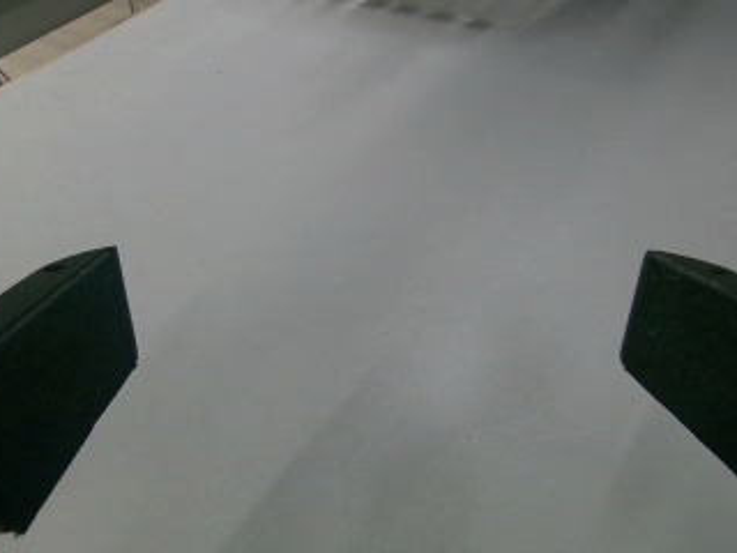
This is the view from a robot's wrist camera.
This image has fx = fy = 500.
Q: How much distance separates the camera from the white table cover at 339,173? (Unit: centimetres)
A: 21.2 cm
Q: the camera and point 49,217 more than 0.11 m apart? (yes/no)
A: Yes
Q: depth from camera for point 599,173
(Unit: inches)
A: 7.6 in
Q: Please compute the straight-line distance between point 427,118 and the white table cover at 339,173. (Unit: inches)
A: 2.0 in
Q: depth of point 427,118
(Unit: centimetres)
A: 22.8 cm
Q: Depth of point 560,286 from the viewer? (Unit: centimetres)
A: 16.3 cm
